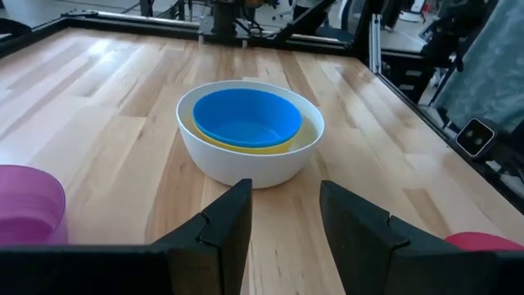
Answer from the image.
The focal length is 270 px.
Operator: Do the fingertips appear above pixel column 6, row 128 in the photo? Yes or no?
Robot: no
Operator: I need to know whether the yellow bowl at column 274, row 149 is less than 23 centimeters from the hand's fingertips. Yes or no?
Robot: yes
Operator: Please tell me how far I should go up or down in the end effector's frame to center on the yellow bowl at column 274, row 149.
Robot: 3.3 centimeters down
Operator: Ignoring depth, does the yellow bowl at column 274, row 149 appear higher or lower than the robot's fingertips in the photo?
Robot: higher
